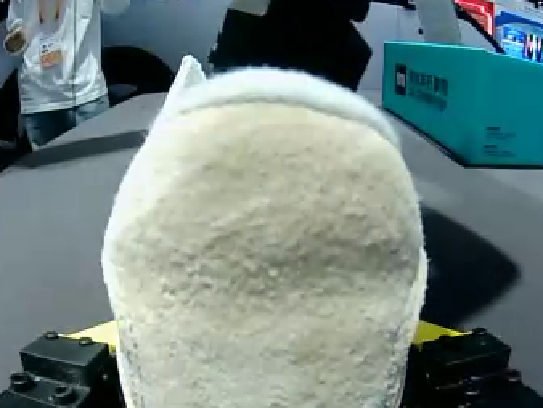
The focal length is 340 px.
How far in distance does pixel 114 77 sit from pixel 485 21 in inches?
208.62

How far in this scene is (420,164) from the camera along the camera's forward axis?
365 mm

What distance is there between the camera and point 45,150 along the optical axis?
1.469ft

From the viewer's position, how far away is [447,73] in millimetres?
388

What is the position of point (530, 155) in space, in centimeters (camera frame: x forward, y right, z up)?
(34.7, 34.0, 6.1)

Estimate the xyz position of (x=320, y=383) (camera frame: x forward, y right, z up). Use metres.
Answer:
(0.059, 0.010, -0.035)

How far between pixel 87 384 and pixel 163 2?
276.3 cm

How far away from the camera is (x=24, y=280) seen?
0.180 metres

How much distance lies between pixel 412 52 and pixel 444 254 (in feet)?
1.371

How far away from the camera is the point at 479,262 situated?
19.7 centimetres

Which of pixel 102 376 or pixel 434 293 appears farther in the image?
pixel 434 293

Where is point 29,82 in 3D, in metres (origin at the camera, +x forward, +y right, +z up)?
(1.010, -0.932, 0.463)

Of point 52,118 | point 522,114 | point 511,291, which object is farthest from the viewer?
point 52,118

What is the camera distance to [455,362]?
68 millimetres

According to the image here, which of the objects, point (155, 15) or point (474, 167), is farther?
point (155, 15)

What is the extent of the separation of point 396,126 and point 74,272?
50.6cm

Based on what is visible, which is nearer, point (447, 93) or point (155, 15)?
point (447, 93)

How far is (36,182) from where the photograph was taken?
1.078 ft

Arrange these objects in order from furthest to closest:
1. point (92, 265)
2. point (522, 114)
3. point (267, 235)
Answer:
point (522, 114) > point (92, 265) > point (267, 235)

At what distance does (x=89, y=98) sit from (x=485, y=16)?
18.529ft

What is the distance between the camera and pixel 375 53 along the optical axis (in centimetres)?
237.0

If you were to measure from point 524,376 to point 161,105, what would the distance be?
784 millimetres

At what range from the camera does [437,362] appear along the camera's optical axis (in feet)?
0.230
